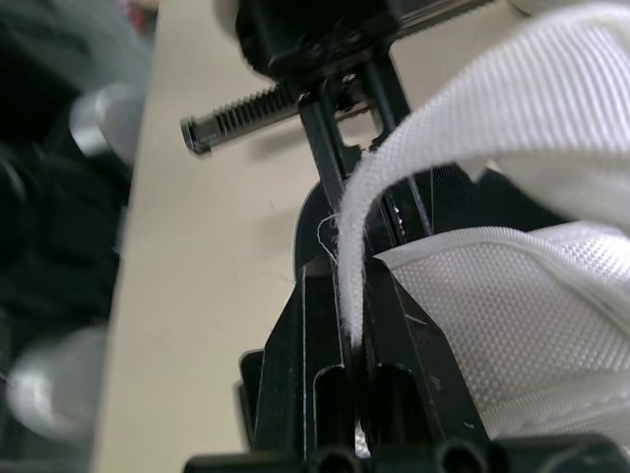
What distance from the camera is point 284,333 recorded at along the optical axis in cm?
6.7

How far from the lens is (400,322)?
0.069m

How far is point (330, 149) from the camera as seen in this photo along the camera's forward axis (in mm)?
117

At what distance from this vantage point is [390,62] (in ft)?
0.367

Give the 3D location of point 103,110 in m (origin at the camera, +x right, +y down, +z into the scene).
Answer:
(-0.190, -0.115, 0.340)

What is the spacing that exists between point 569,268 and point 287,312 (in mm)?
66

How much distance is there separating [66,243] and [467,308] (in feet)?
1.032

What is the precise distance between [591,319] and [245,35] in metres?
0.108

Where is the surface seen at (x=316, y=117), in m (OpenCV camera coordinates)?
(0.000, -0.037, 0.117)

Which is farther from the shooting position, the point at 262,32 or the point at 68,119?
the point at 68,119

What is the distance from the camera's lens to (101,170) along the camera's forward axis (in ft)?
1.140

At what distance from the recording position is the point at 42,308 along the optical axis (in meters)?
0.291

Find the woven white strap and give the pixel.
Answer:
(472,109)

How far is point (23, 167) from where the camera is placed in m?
0.285

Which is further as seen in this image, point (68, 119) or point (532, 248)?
point (68, 119)

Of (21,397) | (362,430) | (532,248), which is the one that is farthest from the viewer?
(21,397)

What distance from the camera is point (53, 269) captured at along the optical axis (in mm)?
294

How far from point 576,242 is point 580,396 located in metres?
0.034
